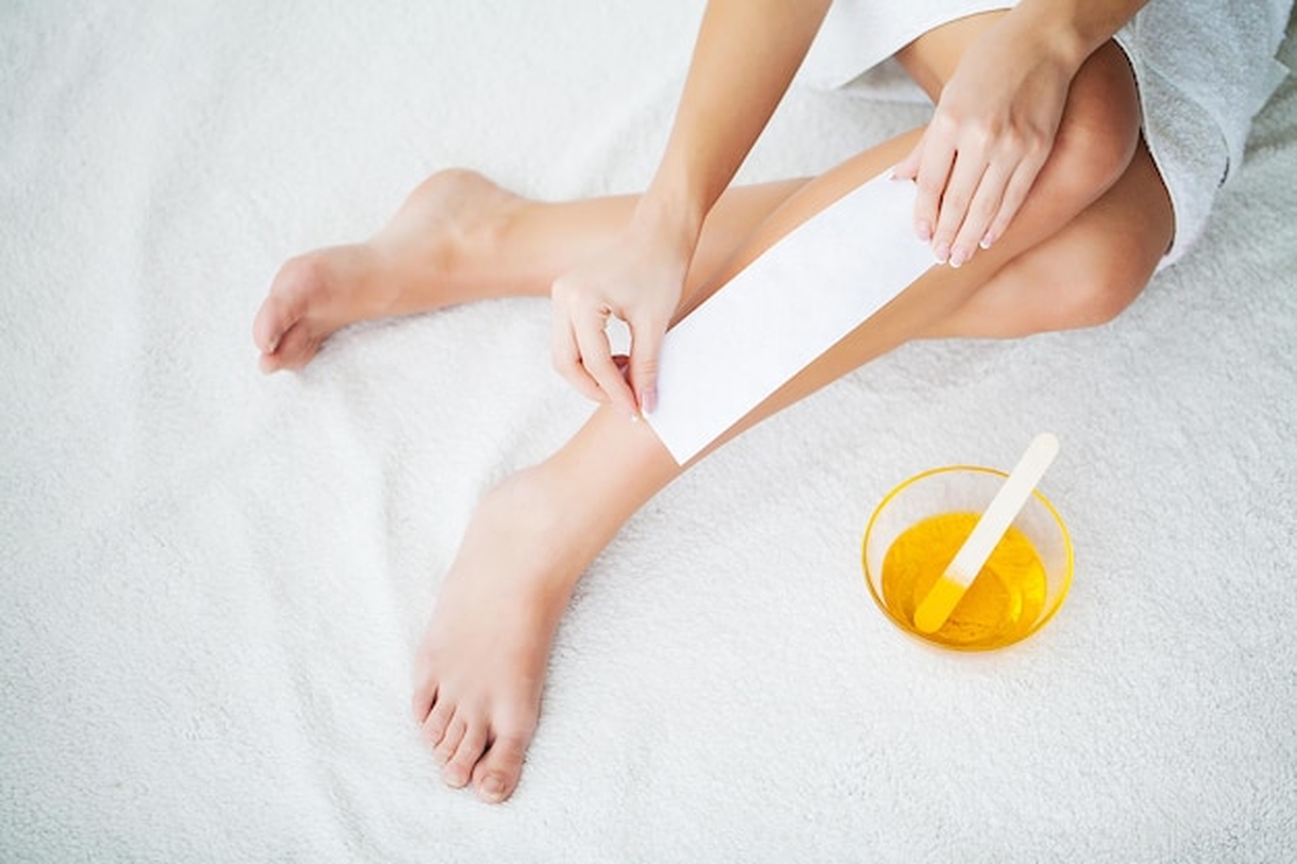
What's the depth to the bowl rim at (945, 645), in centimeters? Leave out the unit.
114.8
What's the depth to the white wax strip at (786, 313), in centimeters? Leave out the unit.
106.3
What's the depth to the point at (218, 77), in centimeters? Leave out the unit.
144.8
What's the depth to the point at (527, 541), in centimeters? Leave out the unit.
119.6
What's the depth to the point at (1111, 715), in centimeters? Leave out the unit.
116.8
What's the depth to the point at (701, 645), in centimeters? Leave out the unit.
120.6
